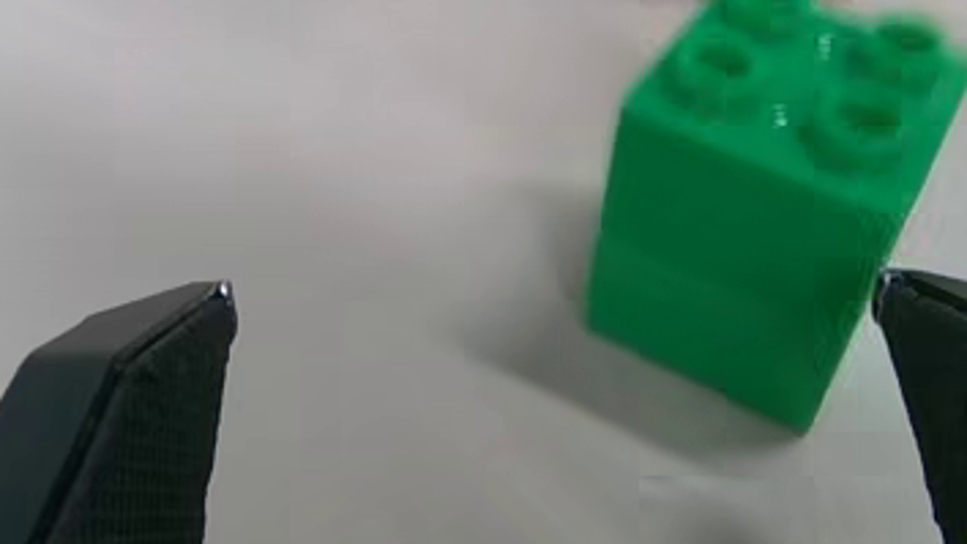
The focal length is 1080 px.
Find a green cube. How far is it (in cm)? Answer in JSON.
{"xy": [777, 140], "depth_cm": 11.0}
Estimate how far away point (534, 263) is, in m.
0.144
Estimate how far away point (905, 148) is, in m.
0.107
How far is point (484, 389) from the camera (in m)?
0.130
